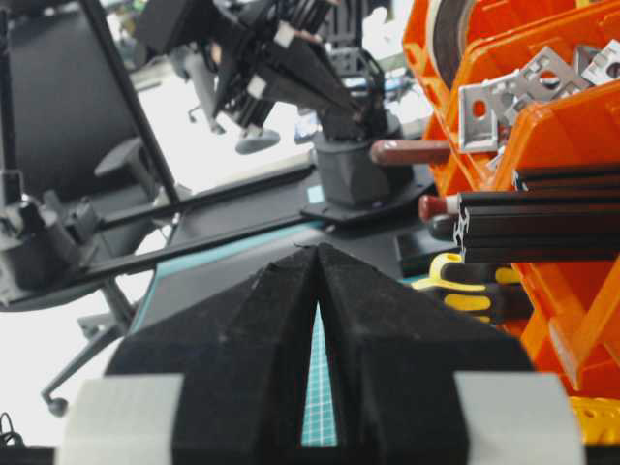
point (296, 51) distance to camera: 18.6 inches.
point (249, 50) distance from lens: 18.9 inches.
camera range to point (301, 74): 19.0 inches.
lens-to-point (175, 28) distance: 17.8 inches.
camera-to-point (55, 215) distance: 32.5 inches.
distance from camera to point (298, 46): 18.6 inches.
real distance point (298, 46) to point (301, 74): 0.8 inches.
